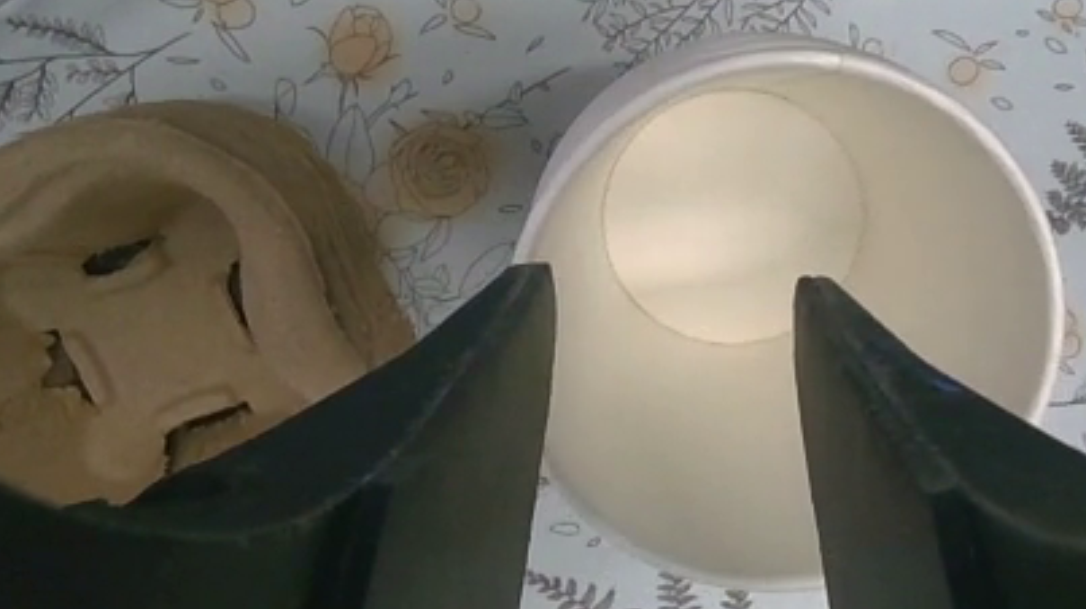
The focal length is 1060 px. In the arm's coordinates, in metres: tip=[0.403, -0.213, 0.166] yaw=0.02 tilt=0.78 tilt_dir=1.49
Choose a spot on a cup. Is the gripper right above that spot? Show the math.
Cup: at (745, 165)
Spot straight below the gripper: (642, 226)
Offset right in the picture ≈ 0.020 m
Offset up in the picture ≈ 0.012 m
Picture right, in the arm's axes = (cos(yaw), sin(yaw)) = (cos(0.02), sin(0.02)) = (1.000, 0.020)
Picture up, in the arm's axes = (-sin(yaw), cos(yaw)) = (-0.020, 1.000)
Move = offset right × picture right + offset up × picture up = 0.020 × (1.000, 0.020) + 0.012 × (-0.020, 1.000) = (0.020, 0.012) m
Target = tip + move = (0.403, -0.213) + (0.020, 0.012) = (0.423, -0.201) m
Distance to move = √(0.020² + 0.012²) = 0.023 m
Lined up (within 0.02 m)? 0.023 ≥ 0.02, so no
